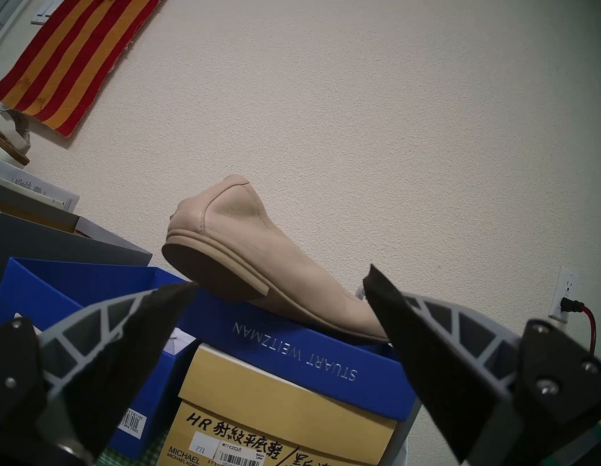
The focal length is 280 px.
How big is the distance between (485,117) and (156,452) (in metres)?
0.76

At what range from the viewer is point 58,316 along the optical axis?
0.16m

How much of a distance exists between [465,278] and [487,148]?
0.28m

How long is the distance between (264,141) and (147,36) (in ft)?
1.33

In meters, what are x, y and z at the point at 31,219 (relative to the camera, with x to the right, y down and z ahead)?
(-0.406, -0.015, 0.343)

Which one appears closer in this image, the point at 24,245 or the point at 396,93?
the point at 24,245

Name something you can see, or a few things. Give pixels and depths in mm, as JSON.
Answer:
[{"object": "tan box", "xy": [285, 422], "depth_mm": 161}]

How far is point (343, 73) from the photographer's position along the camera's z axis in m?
0.56

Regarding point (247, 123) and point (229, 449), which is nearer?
point (229, 449)

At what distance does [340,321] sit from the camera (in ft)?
0.57

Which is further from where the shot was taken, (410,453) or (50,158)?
(50,158)

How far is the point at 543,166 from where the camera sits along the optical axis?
1.824 ft

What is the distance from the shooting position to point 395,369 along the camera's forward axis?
165 mm

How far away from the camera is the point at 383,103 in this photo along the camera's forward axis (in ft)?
1.82

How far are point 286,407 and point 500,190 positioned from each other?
0.60 metres

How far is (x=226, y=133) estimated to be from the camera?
1.772ft

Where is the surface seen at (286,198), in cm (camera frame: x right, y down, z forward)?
(-2.5, -6.6, 53.1)

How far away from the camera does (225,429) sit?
0.16m
